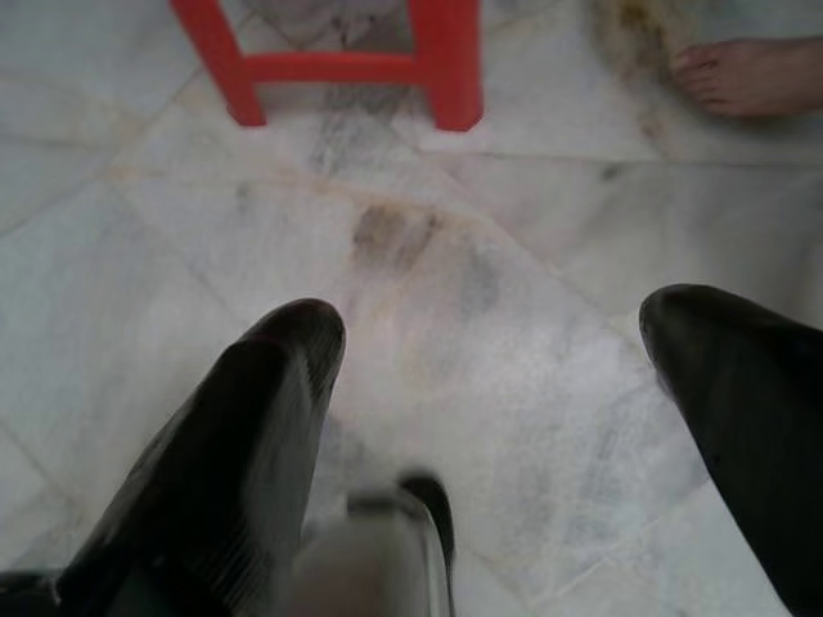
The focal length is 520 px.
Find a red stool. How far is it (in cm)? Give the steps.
Location: (444, 64)
Edge pixels: (206, 65), (479, 65)
Size in pixels = 479 - 206 = 273 px
Physical size ≈ 30.1 cm
Distance = focal length · physical size / size in pixels = 520 · 30.1 / 273 = 57.3 cm
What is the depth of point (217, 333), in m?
0.678
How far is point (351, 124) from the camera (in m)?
0.692
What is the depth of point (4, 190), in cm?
74.7
